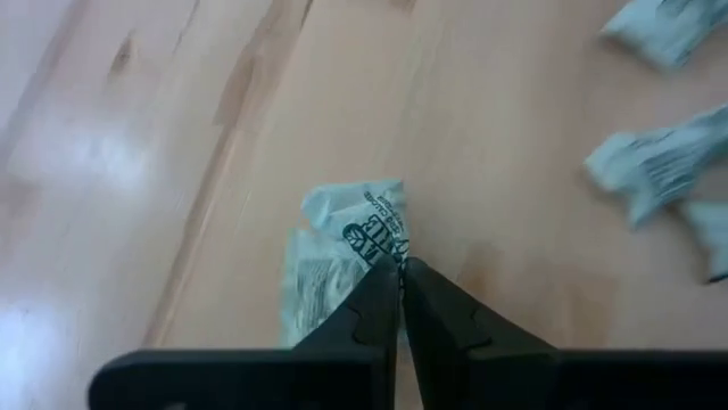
Q: Range to the spot at pixel (x=334, y=107)? Give it in cm.
A: 13.9 cm
Q: What's the 3D distance the spot at pixel (x=69, y=325) to the spot at pixel (x=451, y=360)? Give it in cm.
A: 15.2 cm
Q: Work out how far the spot at pixel (x=617, y=333) is from the camera's viewpoint. Give it in cm.
A: 10.3 cm
Q: How far off is the spot at pixel (x=69, y=325) from whoever took this picture? Give it in cm.
A: 14.1 cm
